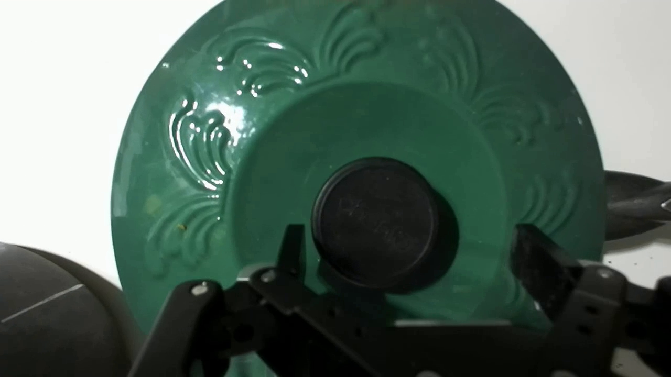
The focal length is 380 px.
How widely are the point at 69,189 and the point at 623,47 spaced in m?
0.334

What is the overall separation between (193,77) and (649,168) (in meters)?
0.268

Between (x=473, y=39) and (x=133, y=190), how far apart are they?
0.553ft

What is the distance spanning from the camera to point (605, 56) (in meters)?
0.231

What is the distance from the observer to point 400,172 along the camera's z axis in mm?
152

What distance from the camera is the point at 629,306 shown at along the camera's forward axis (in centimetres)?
10.9

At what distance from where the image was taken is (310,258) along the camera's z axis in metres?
0.167

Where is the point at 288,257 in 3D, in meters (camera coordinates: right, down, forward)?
(-0.016, 0.022, 0.127)

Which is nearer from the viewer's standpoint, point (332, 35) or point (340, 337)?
point (340, 337)

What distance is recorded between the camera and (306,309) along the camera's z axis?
9.2cm

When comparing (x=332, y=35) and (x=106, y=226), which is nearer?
(x=332, y=35)

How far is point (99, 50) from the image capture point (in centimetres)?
21.4

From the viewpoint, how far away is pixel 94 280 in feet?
0.726

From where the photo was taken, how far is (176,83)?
0.570ft

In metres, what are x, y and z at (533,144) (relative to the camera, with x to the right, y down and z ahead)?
(0.089, -0.021, 0.176)

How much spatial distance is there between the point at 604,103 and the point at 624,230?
79 millimetres

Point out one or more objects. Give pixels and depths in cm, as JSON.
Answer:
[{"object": "lid", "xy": [372, 136], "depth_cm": 16.9}]

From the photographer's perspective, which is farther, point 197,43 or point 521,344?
point 197,43
